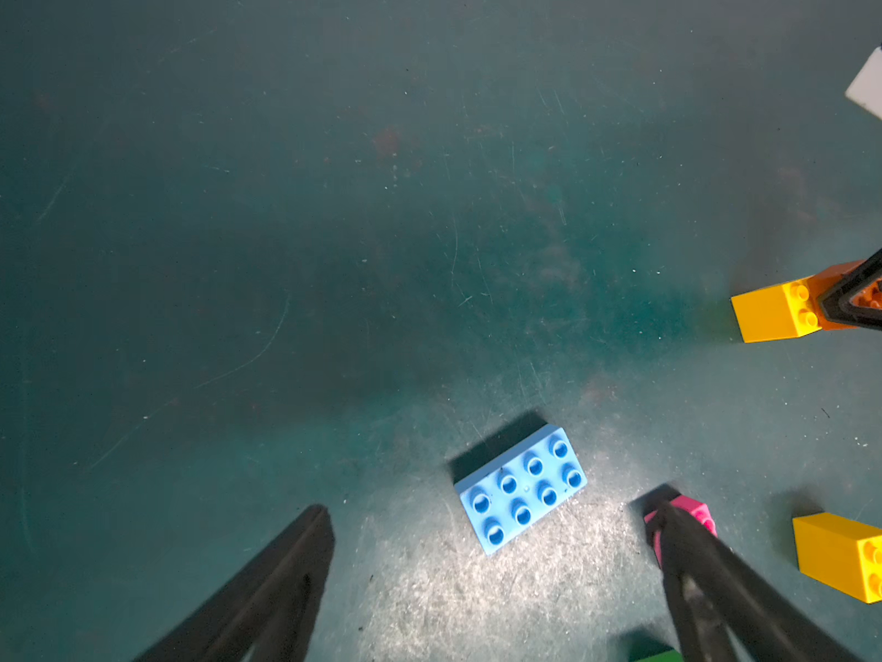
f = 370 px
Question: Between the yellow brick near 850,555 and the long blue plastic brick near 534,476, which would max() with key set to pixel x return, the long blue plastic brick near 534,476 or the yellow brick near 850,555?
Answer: the yellow brick

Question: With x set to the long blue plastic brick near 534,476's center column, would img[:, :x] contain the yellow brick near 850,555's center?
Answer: no

